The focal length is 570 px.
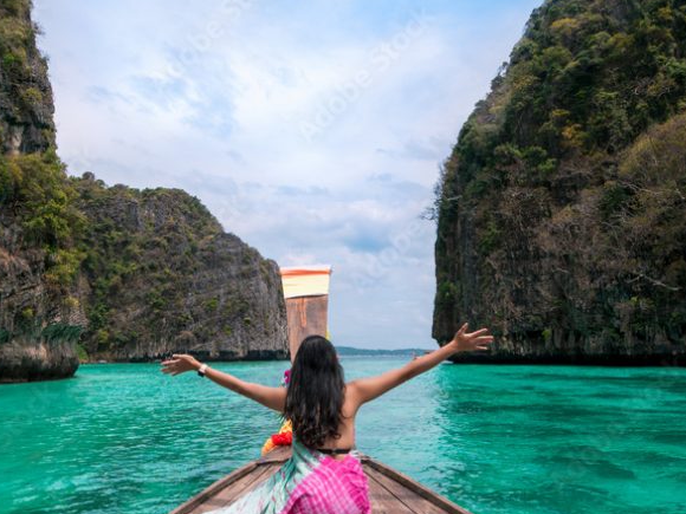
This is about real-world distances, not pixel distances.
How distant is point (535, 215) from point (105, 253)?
5583 cm

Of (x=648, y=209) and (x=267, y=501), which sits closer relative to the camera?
(x=267, y=501)

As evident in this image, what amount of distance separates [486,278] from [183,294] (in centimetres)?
4398

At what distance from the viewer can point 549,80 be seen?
126ft

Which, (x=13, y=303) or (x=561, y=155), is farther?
(x=561, y=155)

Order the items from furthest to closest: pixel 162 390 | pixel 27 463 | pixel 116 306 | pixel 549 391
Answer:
pixel 116 306, pixel 162 390, pixel 549 391, pixel 27 463

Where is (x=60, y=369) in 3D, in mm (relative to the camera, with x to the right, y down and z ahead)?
(-15282, 6085, 29357)

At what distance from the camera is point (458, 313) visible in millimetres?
47020

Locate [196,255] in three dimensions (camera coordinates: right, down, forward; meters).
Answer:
(-20.22, -0.14, 76.59)

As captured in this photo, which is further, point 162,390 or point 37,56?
point 37,56

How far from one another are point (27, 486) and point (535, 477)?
20.4 ft

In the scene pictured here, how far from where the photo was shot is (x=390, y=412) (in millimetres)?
15149

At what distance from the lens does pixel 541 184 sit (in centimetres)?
3792

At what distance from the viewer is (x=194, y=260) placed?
7624 centimetres

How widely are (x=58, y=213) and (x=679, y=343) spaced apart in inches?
1192

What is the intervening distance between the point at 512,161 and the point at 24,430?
36013mm

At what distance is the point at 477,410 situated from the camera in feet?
48.3

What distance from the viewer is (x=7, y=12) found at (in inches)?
1138

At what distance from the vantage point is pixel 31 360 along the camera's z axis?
26.0 meters

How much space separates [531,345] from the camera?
37747mm

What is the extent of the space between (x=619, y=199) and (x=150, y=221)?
62.2 m

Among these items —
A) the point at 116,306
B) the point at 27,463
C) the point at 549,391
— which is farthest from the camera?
the point at 116,306

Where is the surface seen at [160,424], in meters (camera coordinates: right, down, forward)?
(-4.12, 3.77, 12.40)
